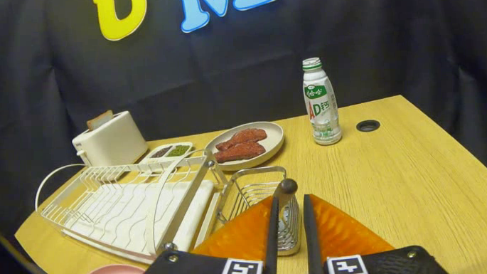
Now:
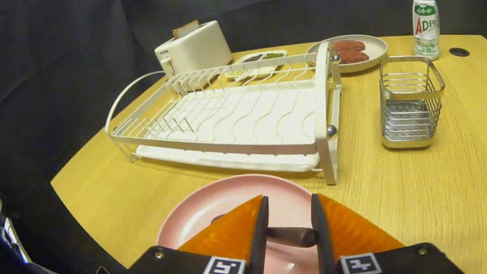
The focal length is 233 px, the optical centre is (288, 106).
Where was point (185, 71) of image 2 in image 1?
[98, 165]
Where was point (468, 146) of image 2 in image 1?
hidden
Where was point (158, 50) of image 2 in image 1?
[74, 142]
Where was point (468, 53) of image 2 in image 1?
[378, 125]
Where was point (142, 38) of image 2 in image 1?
[74, 115]
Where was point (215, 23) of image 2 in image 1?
[126, 114]
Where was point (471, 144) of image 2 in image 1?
hidden
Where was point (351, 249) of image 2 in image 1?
on the gripper
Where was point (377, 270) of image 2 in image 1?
on the gripper
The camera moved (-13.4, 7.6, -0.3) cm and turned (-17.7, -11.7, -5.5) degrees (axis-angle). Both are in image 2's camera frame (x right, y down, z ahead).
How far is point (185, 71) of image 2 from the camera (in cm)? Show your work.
Same point in image 1: (98, 165)
Lens distortion: too large to triangulate
Estimated depth ≈ 54.2 cm
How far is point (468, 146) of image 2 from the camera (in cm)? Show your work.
Same point in image 1: hidden, so can't triangulate
Estimated depth ≈ 22.2 cm
